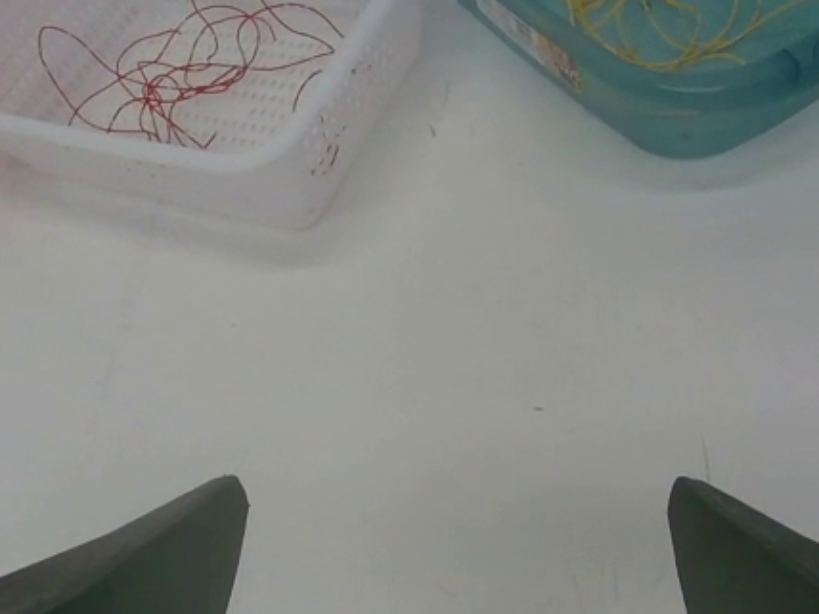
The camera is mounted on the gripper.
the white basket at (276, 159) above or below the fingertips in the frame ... above
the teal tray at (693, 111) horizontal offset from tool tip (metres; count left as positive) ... -0.133
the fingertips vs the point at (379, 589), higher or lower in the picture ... higher
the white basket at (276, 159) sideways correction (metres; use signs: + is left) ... 0.098
